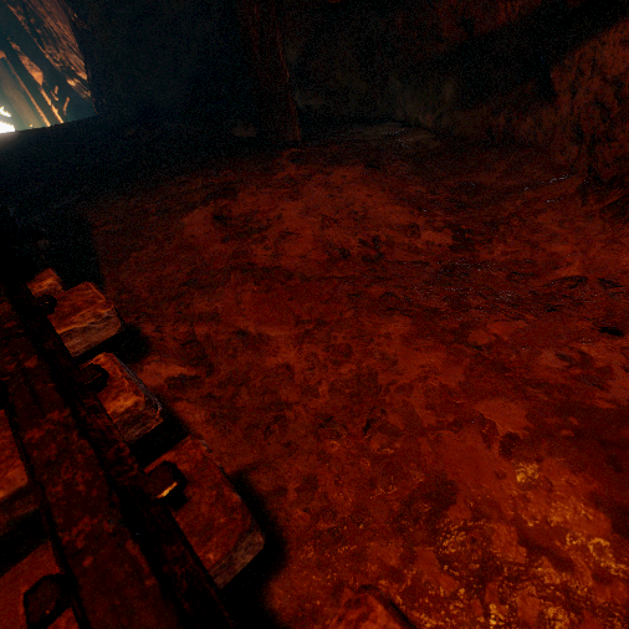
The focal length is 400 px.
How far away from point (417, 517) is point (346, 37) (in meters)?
3.50

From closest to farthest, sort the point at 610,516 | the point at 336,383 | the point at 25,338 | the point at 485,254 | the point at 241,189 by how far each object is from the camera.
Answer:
the point at 610,516, the point at 25,338, the point at 336,383, the point at 485,254, the point at 241,189

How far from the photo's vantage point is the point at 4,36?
8.29 metres

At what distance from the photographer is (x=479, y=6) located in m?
2.02

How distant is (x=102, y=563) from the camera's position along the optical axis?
0.53 metres

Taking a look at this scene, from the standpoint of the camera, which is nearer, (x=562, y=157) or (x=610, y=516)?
(x=610, y=516)

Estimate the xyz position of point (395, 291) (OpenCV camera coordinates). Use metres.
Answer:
(0.30, -0.08, 1.43)

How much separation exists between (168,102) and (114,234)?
11.9ft

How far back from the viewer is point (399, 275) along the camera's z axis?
4.99ft

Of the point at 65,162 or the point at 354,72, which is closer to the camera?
the point at 354,72

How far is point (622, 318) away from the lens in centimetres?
109

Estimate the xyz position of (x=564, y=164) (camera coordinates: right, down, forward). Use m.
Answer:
(1.10, -0.66, 1.66)

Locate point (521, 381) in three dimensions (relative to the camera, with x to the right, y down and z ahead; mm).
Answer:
(525, 168, 963)

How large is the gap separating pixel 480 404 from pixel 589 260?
796 millimetres

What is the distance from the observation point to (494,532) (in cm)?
75

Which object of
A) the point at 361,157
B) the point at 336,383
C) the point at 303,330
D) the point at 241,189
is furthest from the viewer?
the point at 361,157

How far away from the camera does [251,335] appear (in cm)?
148

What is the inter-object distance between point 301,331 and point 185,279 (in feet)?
2.27

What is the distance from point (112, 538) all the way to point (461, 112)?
103 inches

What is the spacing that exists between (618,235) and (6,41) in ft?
36.5

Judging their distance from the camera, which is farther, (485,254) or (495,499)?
(485,254)

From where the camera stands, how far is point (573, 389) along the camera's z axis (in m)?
0.91

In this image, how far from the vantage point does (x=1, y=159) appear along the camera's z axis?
408 centimetres
